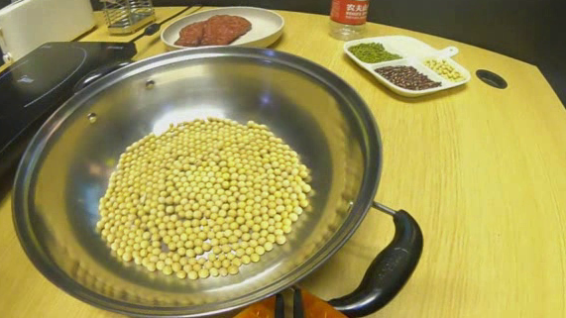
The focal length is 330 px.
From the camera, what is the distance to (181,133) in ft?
0.948

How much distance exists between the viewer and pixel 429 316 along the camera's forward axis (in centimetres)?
17.6

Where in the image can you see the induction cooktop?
[4,106]

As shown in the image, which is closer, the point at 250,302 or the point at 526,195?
the point at 250,302

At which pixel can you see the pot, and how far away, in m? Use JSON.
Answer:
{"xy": [197, 178], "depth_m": 0.251}

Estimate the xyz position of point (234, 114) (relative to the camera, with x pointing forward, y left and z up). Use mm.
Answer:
(301, 47, 49)

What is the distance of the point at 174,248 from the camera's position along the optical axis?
0.681 feet

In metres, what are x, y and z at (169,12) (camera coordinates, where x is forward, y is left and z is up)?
(0.622, 0.259, 0.382)

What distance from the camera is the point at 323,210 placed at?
0.214 m

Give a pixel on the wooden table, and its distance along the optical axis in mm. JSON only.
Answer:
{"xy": [517, 218], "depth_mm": 229}

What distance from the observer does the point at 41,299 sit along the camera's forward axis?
0.573ft

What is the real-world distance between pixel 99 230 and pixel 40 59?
385mm

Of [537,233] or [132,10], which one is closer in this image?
[537,233]

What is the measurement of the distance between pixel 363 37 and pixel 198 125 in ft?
1.184

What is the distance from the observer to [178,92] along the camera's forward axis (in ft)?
0.977

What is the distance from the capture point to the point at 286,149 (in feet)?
0.889

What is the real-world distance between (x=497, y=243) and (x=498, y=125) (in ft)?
0.634

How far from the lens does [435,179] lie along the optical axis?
0.883 ft

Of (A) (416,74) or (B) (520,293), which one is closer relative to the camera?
(B) (520,293)

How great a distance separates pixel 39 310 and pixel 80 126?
18.8cm
